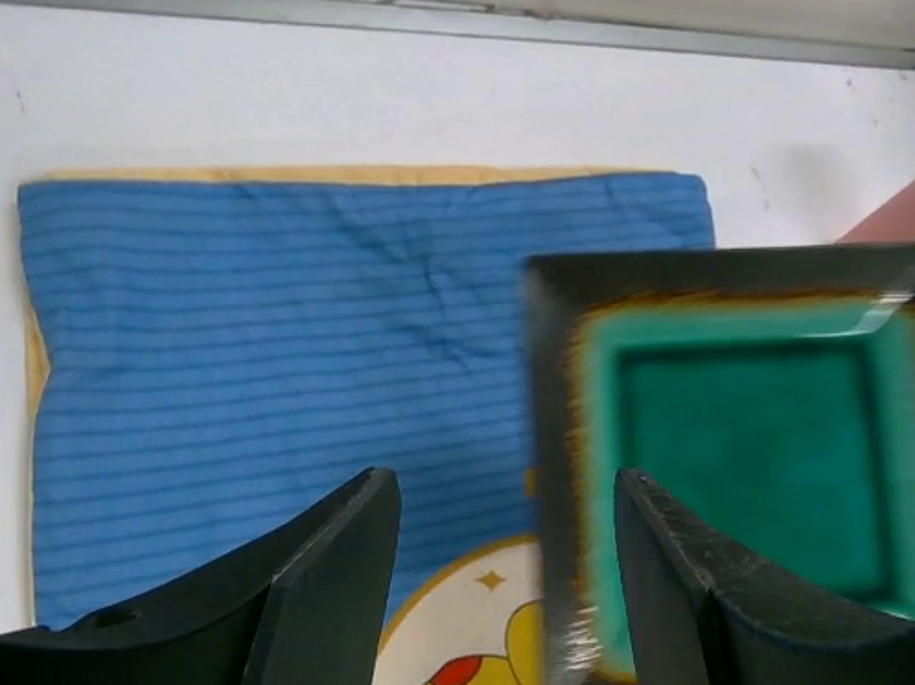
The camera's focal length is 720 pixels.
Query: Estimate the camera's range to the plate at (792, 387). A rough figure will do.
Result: The camera is separated from the plate by 32 cm.
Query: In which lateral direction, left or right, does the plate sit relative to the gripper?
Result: The side of the gripper that the plate is on is the right.
